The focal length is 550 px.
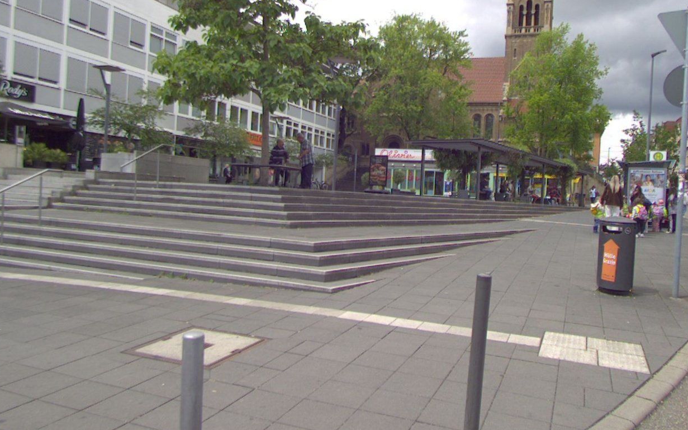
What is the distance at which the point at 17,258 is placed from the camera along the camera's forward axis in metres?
9.39

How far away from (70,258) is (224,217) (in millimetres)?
3070

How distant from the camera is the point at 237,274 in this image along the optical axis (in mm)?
7910

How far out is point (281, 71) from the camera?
12404 mm

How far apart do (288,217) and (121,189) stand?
16.9 ft

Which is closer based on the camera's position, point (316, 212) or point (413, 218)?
point (316, 212)

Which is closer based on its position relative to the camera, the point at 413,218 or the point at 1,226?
the point at 1,226

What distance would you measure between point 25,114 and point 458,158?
20.1m

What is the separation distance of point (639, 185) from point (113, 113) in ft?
79.2

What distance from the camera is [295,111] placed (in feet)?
174

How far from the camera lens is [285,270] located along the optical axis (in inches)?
312

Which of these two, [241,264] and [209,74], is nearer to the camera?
[241,264]

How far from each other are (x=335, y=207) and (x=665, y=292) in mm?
7079

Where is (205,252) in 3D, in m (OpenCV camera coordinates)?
(-2.16, 0.56, 8.75)

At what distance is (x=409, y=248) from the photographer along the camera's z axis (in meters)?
10.3

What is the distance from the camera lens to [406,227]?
12407 millimetres

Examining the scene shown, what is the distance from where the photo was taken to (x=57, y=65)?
29.1 meters

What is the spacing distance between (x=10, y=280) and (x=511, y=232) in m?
12.1

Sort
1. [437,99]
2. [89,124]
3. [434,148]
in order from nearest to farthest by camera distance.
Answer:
[434,148]
[89,124]
[437,99]

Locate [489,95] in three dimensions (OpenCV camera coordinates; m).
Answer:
(20.56, -16.28, 77.59)

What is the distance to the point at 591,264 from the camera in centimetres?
1011

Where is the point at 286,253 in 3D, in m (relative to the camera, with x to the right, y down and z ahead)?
(-0.86, 0.54, 8.32)

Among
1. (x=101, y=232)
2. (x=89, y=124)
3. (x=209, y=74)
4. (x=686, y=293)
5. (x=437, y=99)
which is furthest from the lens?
(x=437, y=99)
